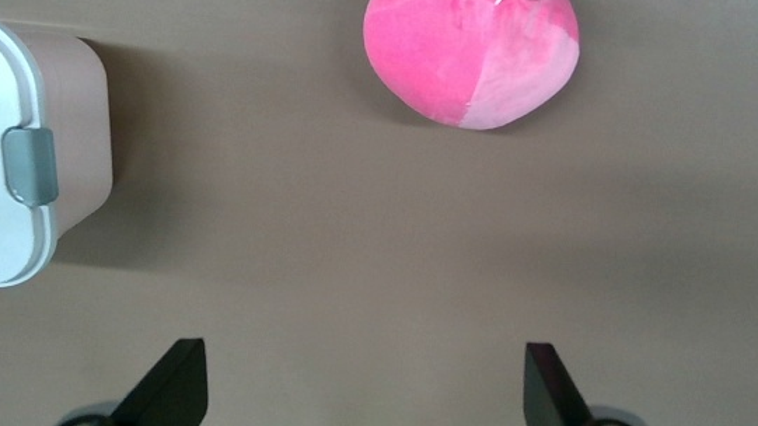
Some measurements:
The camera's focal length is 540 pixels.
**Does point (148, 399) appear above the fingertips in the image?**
no

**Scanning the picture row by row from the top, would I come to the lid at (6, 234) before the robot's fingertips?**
yes

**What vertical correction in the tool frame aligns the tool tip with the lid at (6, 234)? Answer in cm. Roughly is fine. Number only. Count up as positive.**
-4

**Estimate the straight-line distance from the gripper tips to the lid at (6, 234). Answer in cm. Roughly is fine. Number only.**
44

